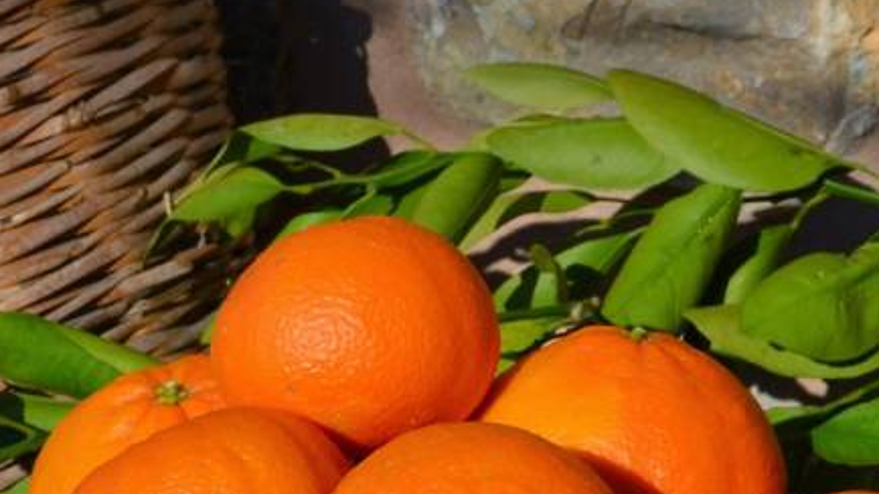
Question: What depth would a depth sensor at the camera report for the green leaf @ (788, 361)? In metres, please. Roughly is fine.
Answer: 0.79

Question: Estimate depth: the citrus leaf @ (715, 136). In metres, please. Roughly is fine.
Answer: 0.80

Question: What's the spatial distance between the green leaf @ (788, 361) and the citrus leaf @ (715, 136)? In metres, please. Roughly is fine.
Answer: 0.07

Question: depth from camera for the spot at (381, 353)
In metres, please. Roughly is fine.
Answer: 0.72

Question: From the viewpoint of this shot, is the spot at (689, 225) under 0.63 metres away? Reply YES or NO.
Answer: NO

